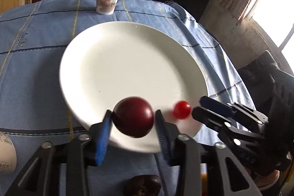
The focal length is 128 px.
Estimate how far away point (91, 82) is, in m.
0.188
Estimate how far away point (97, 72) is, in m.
0.202
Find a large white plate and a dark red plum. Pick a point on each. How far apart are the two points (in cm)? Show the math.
Large white plate: pixel (114, 61), depth ≈ 22.6 cm
Dark red plum: pixel (133, 116), depth ≈ 10.4 cm
Gap across the image ≈ 7.4 cm
Depth gap = 22.6 - 10.4 = 12.2 cm
Straight-line distance = √(gap across the image² + depth gap²) = √(7.4² + 12.2²) = 14.3 cm
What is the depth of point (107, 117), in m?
0.106
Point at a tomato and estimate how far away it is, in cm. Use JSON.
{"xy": [181, 109], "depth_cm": 17.8}
